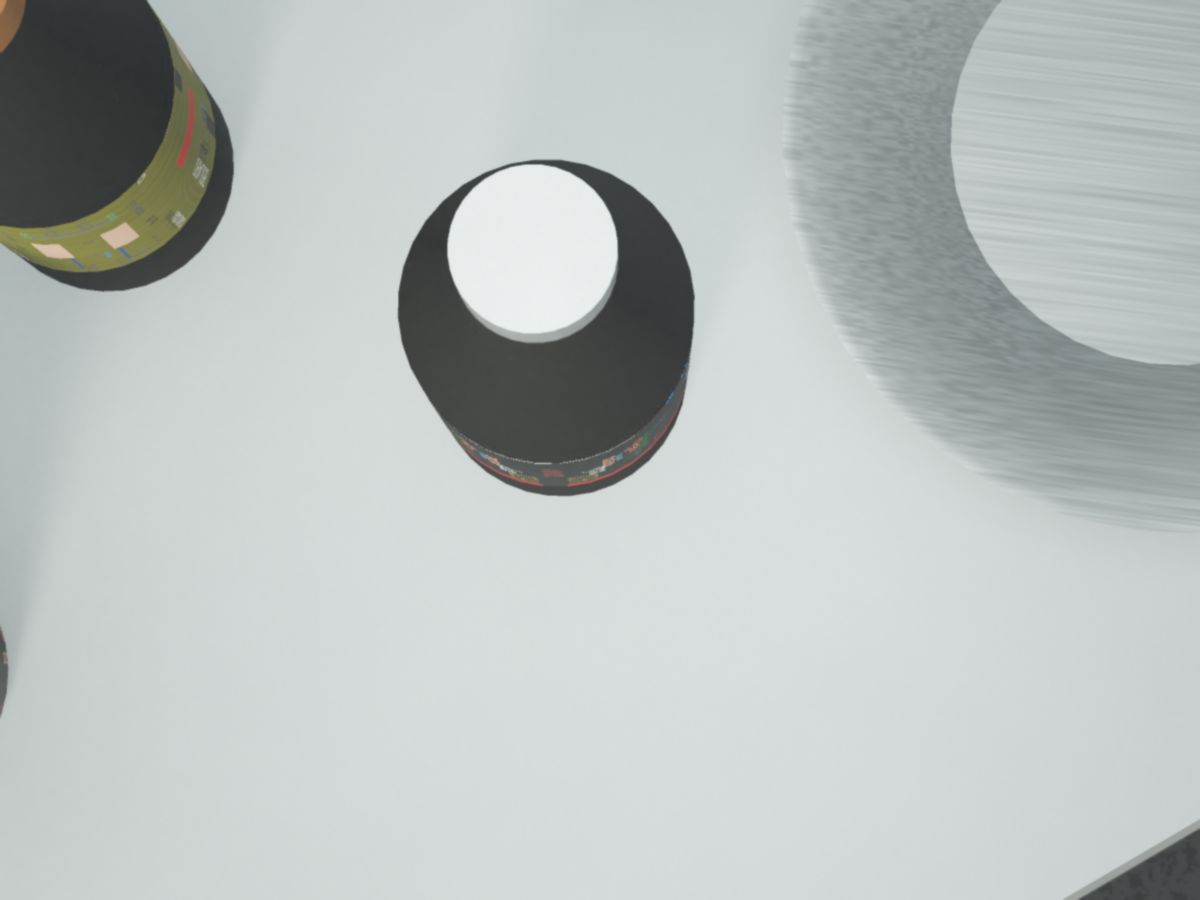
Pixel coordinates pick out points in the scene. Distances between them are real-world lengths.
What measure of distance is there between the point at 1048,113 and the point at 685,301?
0.175 m

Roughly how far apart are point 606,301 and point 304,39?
243 millimetres

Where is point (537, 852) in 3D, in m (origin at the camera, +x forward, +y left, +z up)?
(0.894, 0.015, -0.095)

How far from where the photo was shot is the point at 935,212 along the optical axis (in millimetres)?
897

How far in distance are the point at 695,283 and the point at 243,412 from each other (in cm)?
11.2

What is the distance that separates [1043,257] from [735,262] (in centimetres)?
7.3

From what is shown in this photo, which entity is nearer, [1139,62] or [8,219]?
[8,219]

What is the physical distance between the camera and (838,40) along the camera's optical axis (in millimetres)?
894

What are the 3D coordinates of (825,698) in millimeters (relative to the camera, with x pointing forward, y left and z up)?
(896, -53, -59)

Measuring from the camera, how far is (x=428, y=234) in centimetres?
75.8

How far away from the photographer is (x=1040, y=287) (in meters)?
0.899

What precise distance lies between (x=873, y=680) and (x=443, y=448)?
0.116 m

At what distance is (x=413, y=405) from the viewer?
2.961 ft

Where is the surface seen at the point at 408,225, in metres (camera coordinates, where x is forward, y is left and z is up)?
(0.906, 0.046, 0.053)

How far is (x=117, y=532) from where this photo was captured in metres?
0.901

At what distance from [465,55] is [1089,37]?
14.9cm

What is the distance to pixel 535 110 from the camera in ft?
2.976

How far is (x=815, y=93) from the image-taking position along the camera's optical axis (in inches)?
35.12

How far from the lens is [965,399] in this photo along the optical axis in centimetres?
88.8

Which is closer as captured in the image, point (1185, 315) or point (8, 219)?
point (8, 219)
